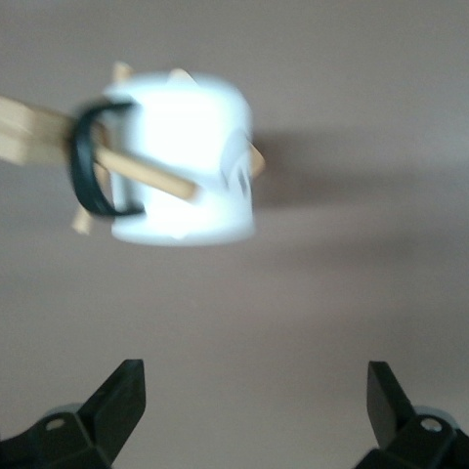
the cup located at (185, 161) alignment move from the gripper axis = 4.4 centimetres to the left and 10.1 centimetres up.
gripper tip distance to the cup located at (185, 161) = 12.5 centimetres.
